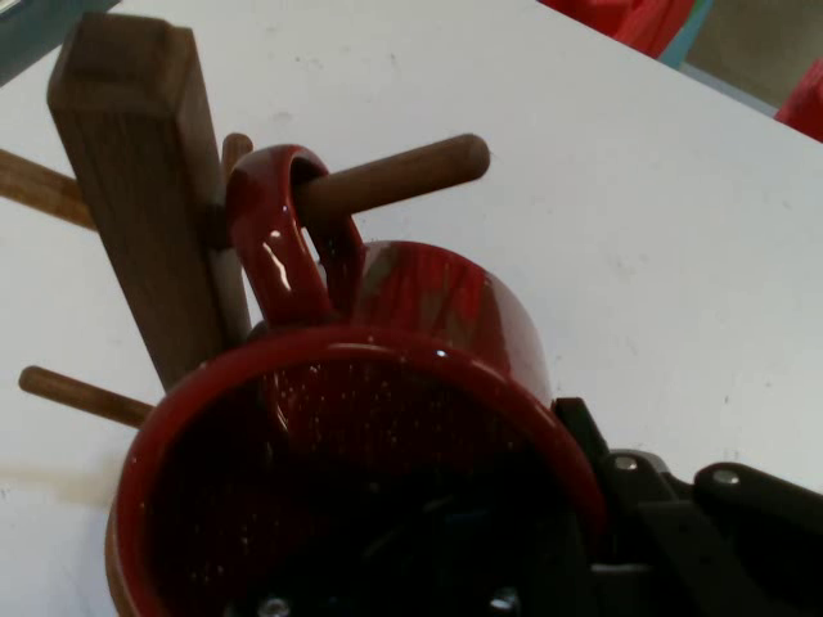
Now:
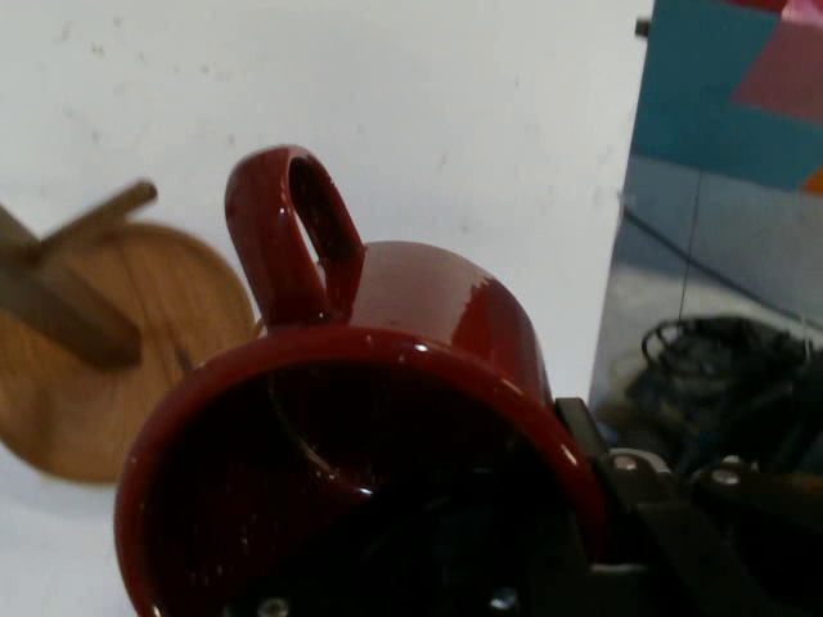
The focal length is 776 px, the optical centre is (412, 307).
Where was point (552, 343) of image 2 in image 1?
out of view
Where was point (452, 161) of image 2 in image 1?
hidden
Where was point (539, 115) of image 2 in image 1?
[741, 446]
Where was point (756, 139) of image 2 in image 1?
out of view
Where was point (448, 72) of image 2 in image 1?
[658, 369]
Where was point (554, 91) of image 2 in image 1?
[761, 428]
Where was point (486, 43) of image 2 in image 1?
[703, 354]
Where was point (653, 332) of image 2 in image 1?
out of view
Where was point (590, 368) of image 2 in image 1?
out of view
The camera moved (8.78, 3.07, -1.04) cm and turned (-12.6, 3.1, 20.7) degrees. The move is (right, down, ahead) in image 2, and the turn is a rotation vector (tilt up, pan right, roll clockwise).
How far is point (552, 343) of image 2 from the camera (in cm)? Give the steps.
In image 1: out of view, so can't triangulate
Depth by eye ≈ 43.4 cm
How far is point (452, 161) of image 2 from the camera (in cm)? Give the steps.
In image 1: hidden, so can't triangulate
Depth by eye ≈ 47.1 cm
